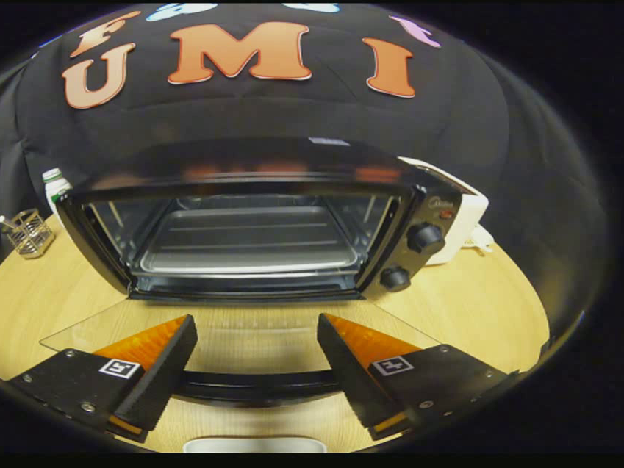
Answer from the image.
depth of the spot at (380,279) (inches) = 9.4
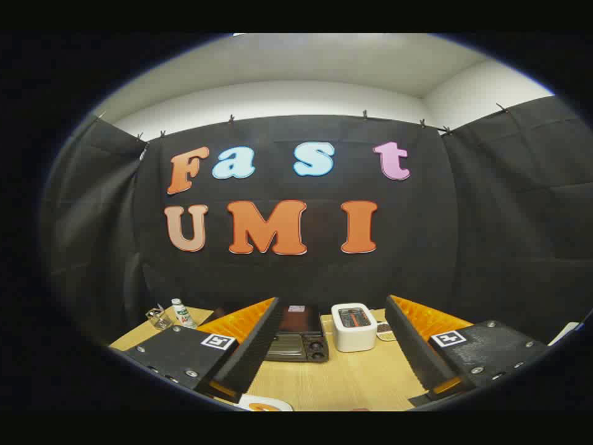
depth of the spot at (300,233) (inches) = 35.3
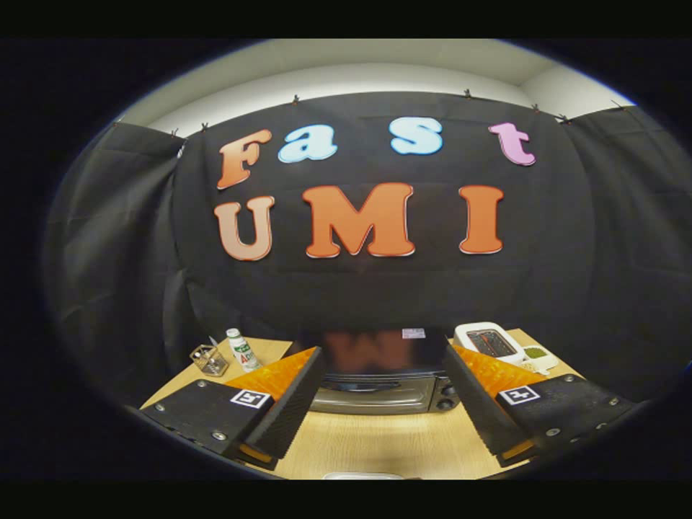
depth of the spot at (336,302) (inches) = 32.8
